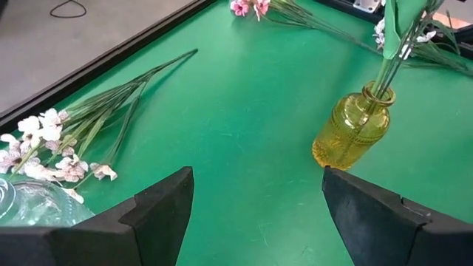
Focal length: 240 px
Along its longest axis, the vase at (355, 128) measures 4.8 in.
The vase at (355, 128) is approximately 2.3 in in width.
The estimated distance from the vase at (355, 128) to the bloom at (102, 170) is 11.7 in.
